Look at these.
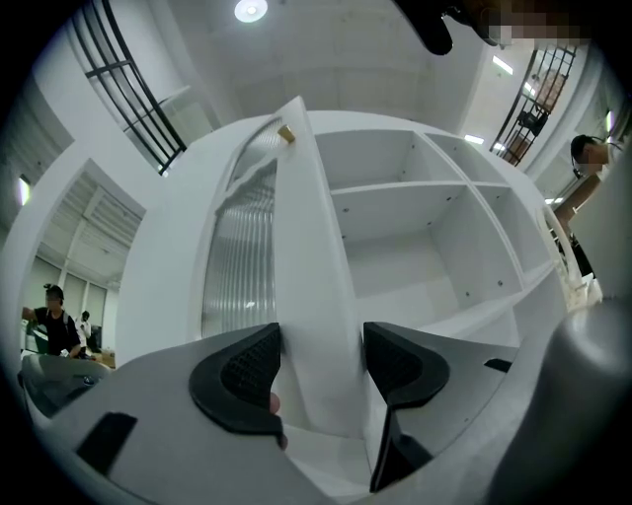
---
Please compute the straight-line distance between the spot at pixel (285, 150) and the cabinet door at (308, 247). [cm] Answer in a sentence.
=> The segment joining the spot at pixel (285, 150) and the cabinet door at (308, 247) has a length of 12.3 cm.
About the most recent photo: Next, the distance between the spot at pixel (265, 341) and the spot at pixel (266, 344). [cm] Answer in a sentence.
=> The segment joining the spot at pixel (265, 341) and the spot at pixel (266, 344) has a length of 0.4 cm.
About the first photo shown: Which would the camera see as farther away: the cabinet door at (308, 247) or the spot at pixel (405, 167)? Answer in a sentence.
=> Measured from the camera, the farther of the cabinet door at (308, 247) and the spot at pixel (405, 167) is the spot at pixel (405, 167).
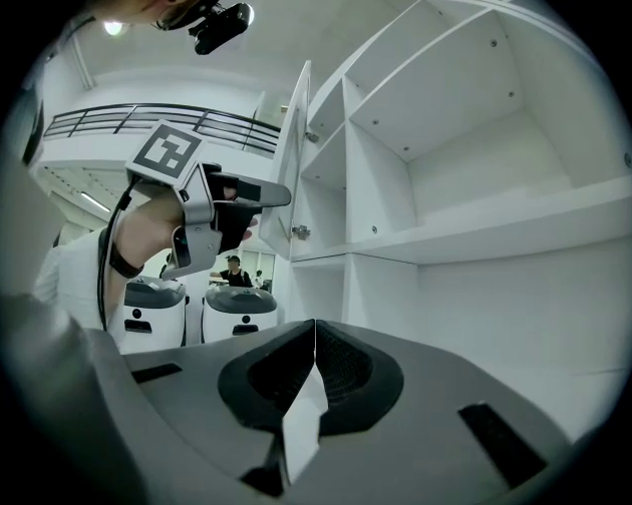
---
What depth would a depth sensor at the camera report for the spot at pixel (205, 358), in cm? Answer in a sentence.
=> The depth of the spot at pixel (205, 358) is 5.2 cm.
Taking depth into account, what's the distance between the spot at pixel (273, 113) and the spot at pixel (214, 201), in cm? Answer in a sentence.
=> The distance separating the spot at pixel (273, 113) and the spot at pixel (214, 201) is roughly 351.4 cm.
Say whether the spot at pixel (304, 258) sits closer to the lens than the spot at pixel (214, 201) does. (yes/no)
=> No
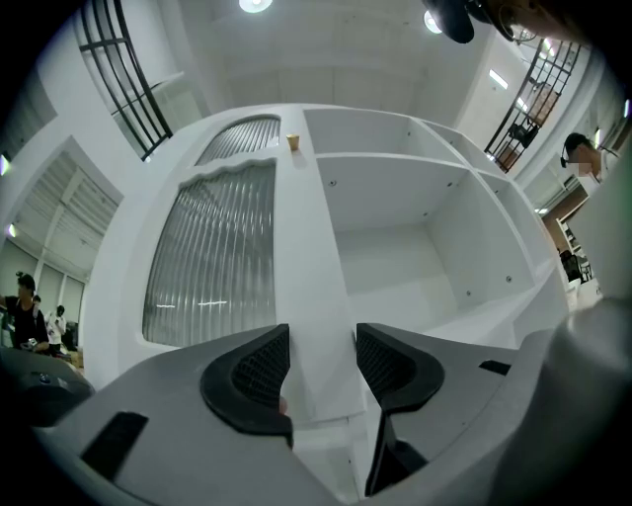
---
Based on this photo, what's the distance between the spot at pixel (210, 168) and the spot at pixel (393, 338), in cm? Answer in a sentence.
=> Measured in 3D, the distance from the spot at pixel (210, 168) to the spot at pixel (393, 338) is 31.7 cm.
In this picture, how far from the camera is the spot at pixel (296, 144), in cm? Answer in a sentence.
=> The camera sees the spot at pixel (296, 144) at a depth of 20.1 cm.
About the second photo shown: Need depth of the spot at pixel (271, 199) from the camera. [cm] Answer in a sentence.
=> The estimated depth of the spot at pixel (271, 199) from the camera is 18.7 cm.
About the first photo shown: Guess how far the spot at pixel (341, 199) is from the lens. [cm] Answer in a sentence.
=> Measured from the camera, the spot at pixel (341, 199) is 31.2 cm away.
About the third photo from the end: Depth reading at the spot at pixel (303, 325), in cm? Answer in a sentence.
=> The depth of the spot at pixel (303, 325) is 9.2 cm.
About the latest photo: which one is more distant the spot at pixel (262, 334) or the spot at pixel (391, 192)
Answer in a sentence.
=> Of the spot at pixel (262, 334) and the spot at pixel (391, 192), the one with the larger depth is the spot at pixel (391, 192).
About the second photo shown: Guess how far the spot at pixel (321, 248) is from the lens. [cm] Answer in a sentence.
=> The depth at the spot at pixel (321, 248) is 52.9 cm.
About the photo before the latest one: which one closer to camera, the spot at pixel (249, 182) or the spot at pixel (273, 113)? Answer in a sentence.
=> Of the spot at pixel (249, 182) and the spot at pixel (273, 113), the camera is closer to the spot at pixel (249, 182).
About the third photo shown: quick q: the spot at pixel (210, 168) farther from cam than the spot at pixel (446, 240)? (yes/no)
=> No
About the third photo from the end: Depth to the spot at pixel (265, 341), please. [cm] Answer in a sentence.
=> The distance between the camera and the spot at pixel (265, 341) comes out to 7.1 cm.
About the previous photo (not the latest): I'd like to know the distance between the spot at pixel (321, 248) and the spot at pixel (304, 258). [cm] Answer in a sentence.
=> The segment joining the spot at pixel (321, 248) and the spot at pixel (304, 258) has a length of 15.4 cm.
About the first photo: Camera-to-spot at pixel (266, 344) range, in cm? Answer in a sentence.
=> From the lens, the spot at pixel (266, 344) is about 7.3 cm away.
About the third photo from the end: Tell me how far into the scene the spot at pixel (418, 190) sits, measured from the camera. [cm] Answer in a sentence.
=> The depth of the spot at pixel (418, 190) is 30.9 cm.
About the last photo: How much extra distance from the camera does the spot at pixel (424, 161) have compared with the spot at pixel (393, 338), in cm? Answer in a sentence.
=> The offset in depth of the spot at pixel (424, 161) relative to the spot at pixel (393, 338) is 17.5 cm.
